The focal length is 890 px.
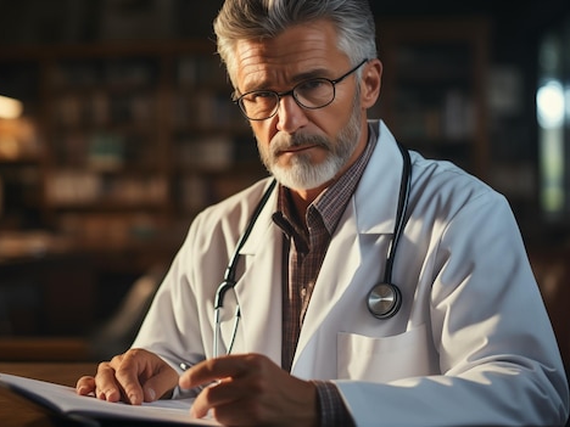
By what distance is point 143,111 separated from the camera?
734 centimetres

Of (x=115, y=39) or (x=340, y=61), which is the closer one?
(x=340, y=61)

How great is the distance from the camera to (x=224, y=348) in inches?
62.3

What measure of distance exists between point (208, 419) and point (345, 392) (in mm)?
180

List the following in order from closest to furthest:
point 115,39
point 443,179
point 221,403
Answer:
1. point 221,403
2. point 443,179
3. point 115,39

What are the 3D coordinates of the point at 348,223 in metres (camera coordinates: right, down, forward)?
(0.11, 0.02, 1.52)

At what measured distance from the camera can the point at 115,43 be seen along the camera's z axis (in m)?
7.25

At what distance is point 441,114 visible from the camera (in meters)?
6.95

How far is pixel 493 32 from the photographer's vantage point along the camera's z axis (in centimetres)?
808

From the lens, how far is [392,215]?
1499mm

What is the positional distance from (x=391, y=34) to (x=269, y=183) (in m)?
5.40

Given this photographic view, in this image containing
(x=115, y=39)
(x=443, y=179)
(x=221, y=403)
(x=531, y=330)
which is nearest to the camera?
(x=221, y=403)

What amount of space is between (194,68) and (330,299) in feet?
19.7

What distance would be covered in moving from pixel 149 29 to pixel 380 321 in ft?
20.8

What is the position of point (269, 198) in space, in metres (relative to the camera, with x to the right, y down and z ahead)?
(-0.03, -0.03, 1.68)

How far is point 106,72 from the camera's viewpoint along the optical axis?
293 inches

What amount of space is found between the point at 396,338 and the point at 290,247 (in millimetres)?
327

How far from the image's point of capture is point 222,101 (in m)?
7.27

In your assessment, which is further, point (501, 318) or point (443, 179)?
point (443, 179)

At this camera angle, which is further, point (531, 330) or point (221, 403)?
point (531, 330)

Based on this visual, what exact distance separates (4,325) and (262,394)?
4.43m

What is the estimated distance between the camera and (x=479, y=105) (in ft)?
22.5

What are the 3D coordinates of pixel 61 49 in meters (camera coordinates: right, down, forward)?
(-1.85, -1.36, 7.32)
